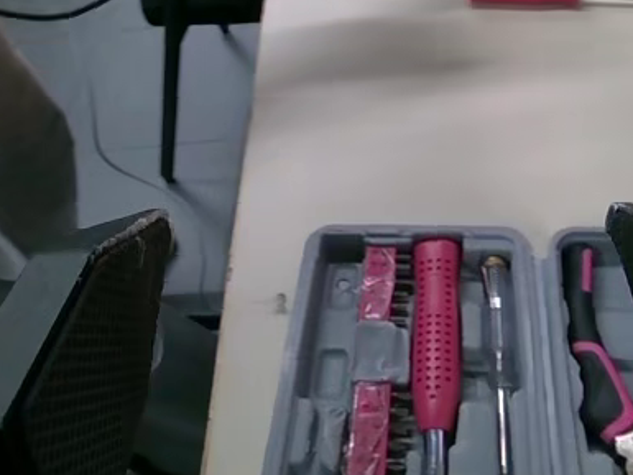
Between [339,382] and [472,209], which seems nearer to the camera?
[339,382]

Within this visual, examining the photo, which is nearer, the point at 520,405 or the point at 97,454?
the point at 97,454

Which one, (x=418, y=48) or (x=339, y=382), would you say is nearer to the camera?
(x=339, y=382)

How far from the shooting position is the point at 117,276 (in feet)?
0.263

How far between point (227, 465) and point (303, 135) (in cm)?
21.9

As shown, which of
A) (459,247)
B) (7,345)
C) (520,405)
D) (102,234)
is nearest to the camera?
(7,345)

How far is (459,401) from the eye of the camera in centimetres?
29.7

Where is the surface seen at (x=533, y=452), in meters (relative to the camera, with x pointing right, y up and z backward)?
(0.090, -0.088, -0.272)

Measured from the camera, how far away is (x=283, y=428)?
30.3 cm

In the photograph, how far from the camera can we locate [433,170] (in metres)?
0.397

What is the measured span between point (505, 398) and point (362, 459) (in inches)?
2.70

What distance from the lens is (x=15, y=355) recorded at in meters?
0.063

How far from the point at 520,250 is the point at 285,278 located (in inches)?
5.15

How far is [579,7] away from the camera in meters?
0.461

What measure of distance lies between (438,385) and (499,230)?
9.1 centimetres

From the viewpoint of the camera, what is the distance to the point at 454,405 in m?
0.295

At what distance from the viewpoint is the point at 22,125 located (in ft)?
2.979

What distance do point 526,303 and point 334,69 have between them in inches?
9.52

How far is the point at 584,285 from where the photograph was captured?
0.314 meters

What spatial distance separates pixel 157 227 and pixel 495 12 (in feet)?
1.461

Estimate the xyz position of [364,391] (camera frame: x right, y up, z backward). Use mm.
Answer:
(22, -70, -305)

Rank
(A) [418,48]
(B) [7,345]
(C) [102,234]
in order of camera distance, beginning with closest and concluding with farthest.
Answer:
(B) [7,345]
(C) [102,234]
(A) [418,48]

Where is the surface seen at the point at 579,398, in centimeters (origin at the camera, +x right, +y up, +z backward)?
(11.5, -7.0, -28.6)
